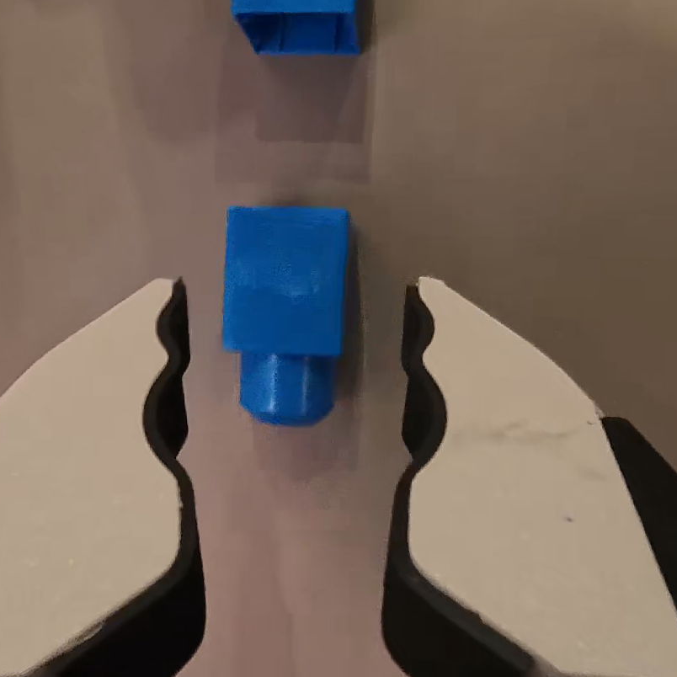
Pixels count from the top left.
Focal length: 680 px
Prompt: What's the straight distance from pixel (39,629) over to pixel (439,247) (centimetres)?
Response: roughly 15.9 centimetres

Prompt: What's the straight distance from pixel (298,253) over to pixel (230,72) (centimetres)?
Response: roughly 6.9 centimetres

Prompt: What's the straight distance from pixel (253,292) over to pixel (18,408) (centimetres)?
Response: roughly 9.0 centimetres

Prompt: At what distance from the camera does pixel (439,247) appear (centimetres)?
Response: It's roughly 20.1 centimetres from the lens.

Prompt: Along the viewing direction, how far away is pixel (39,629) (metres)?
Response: Pixel (39,629) sits about 0.063 metres away.

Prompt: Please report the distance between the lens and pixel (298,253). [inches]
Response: I'd estimate 6.8 inches.

